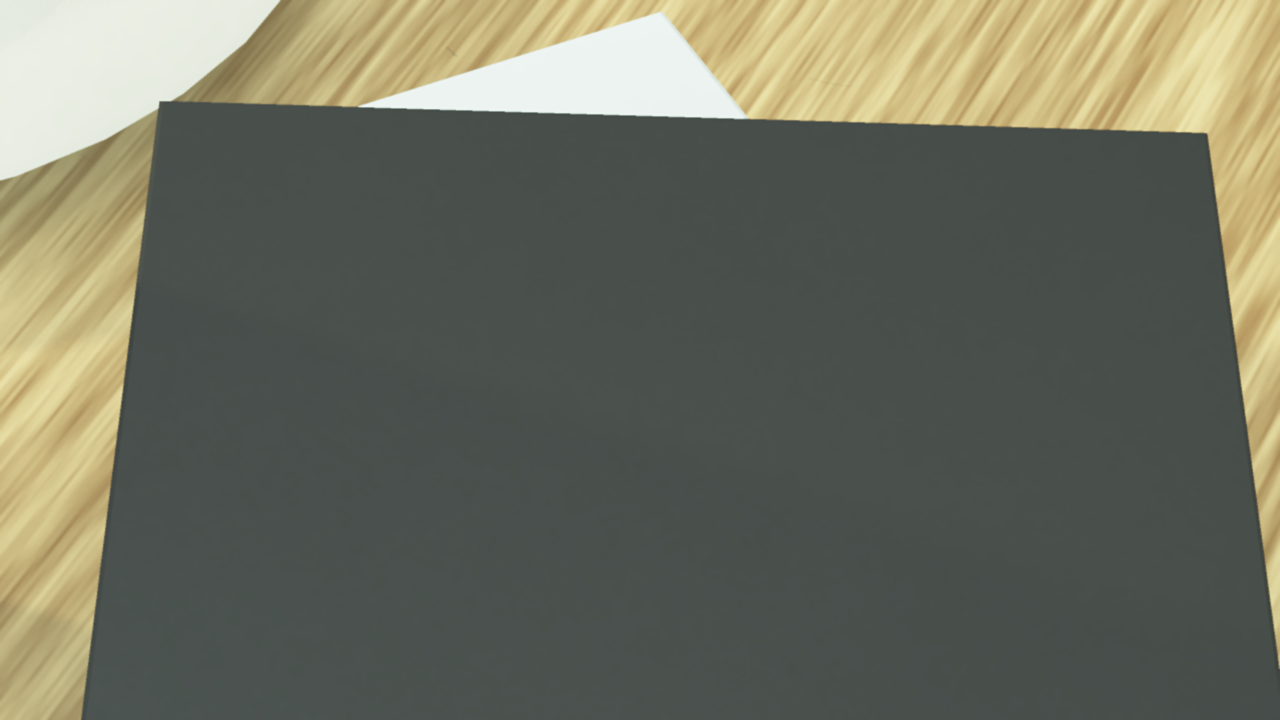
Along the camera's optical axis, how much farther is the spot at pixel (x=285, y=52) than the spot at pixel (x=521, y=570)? 0.213 m.
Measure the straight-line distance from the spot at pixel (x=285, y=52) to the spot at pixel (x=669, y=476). 0.225 m.
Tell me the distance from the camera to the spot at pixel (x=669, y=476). 0.645 m.
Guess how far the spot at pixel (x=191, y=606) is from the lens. 0.623 m.
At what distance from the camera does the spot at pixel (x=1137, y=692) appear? 0.618 m.
